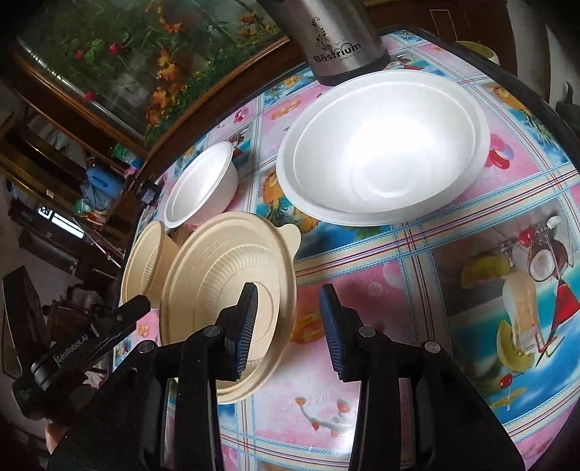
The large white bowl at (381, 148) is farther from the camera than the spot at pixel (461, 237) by 6.1 cm.
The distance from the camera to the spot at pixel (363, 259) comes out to 14.7 cm.
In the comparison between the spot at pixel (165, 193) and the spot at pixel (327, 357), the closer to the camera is the spot at pixel (327, 357).
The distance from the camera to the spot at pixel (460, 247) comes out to 10.9 cm.
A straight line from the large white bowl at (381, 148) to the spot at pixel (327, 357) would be 17.2 cm long.
